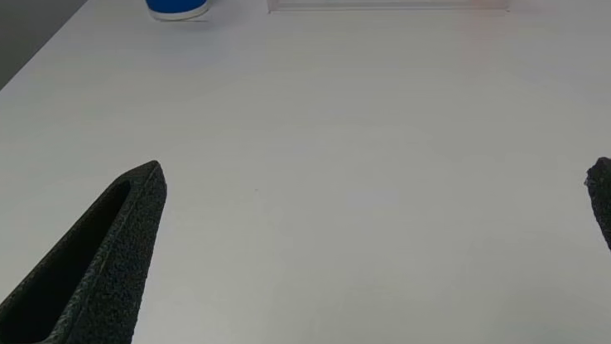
### Between point <252, 129> and point <358, 333>, what's closest to the camera?
A: point <252, 129> B: point <358, 333>
B

### Next: depth of point <63, 90> minus depth of point <87, 294>.
A: 0.356 m B: 0.168 m C: 0.755 m
A

### how far away is point <327, 46> from the camera in this shot
A: 0.250 m B: 1.762 m C: 0.479 m D: 0.918 m
C

### Identify whichever of point <521, 250> and point <87, 60> lies farther from the camera.
A: point <521, 250> B: point <87, 60>
B

### What's the as-the-crow-flies distance from point <252, 129> to point <87, 294>?
A: 0.153 m B: 0.301 m C: 0.077 m D: 0.594 m
B

